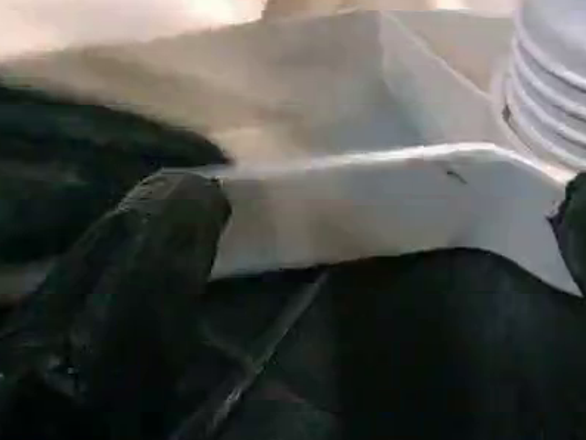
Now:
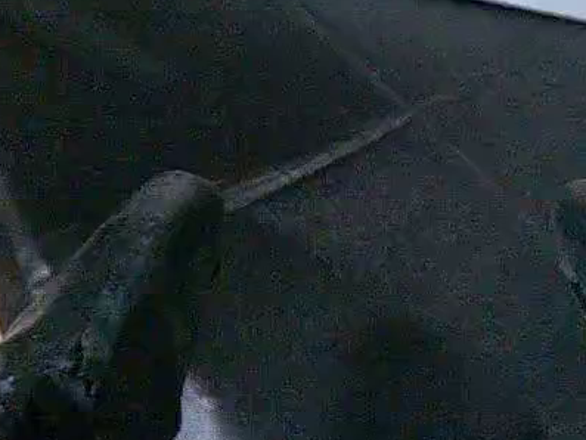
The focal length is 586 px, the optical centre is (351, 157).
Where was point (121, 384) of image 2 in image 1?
on the gripper
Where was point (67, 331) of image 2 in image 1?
on the gripper
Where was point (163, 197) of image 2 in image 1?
on the gripper
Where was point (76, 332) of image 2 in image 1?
on the gripper
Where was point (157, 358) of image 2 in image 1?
on the gripper
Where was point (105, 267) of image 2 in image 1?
on the gripper
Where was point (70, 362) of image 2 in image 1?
on the gripper
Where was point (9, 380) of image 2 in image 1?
on the gripper
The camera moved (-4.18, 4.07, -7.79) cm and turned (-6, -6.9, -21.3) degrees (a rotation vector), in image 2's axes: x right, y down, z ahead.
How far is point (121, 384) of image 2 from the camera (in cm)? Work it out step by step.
Match in image 1: it moves with the camera, so can't triangulate
Estimated depth ~ 6.5 cm
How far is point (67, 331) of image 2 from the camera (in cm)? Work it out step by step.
Match in image 1: it moves with the camera, so can't triangulate
Estimated depth ~ 6.0 cm
